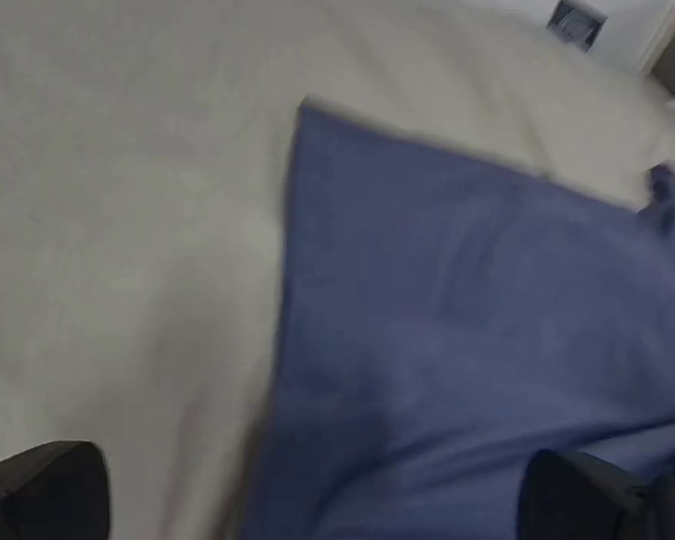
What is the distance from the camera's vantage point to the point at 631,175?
1.756 ft

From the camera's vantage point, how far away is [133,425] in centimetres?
18.5

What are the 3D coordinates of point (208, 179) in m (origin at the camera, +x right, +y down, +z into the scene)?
(-0.088, -0.062, 0.287)

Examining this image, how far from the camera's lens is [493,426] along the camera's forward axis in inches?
9.40

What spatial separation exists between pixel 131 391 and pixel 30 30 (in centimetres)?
40.2

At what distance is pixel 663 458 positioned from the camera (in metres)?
0.25

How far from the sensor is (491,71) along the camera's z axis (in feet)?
1.88

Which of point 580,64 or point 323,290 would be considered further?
point 580,64

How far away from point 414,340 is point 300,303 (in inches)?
2.82

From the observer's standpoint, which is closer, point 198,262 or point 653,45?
point 198,262

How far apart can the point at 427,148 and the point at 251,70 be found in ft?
0.60

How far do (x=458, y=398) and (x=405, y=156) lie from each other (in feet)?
0.69

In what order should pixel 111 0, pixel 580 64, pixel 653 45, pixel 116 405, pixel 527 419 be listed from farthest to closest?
pixel 653 45 → pixel 580 64 → pixel 111 0 → pixel 527 419 → pixel 116 405

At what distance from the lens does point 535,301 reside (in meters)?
0.31

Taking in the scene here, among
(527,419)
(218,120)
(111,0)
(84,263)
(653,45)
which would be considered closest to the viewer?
(84,263)

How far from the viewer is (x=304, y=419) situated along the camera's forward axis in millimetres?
212

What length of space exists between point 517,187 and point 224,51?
1.031ft

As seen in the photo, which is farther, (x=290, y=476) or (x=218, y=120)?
(x=218, y=120)

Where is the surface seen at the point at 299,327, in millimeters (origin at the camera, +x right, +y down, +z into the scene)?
(-21, 32, 241)

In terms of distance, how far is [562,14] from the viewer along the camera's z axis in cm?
100.1

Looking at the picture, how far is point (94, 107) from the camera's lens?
293 mm

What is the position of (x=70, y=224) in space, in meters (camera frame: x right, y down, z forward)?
(-0.163, -0.027, 0.233)

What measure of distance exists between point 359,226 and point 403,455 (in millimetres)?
154
